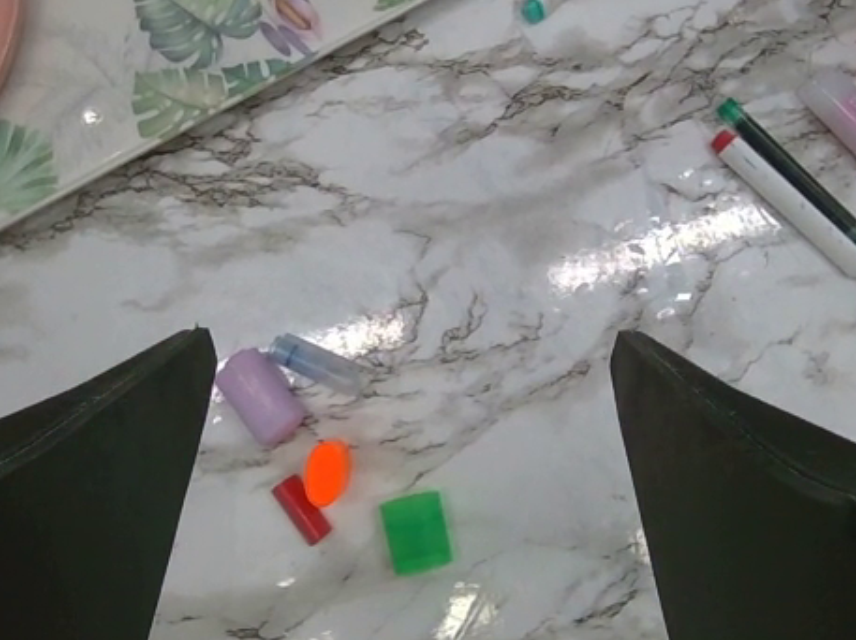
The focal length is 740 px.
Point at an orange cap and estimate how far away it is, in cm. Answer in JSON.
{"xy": [328, 466], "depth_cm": 31.2}
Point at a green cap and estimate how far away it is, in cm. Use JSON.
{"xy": [414, 519], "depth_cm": 31.5}
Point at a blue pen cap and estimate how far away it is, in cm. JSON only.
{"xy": [291, 350], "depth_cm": 33.2}
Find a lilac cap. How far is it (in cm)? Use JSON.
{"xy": [253, 382], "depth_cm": 32.0}
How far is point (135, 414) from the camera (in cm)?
11.3
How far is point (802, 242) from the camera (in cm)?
35.4
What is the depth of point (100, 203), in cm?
35.4
